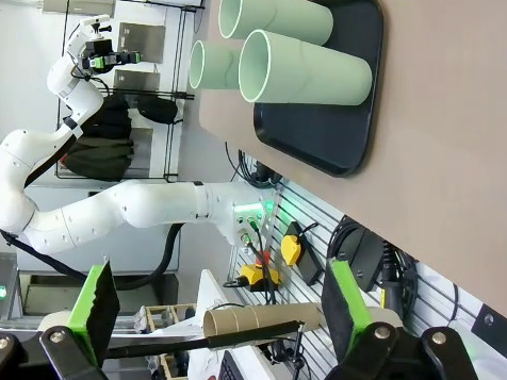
Width-wise, the cups near 303,69 comes in at 7.5 centimeters.
The tray near 337,141 is at a depth of 54.3 centimeters.
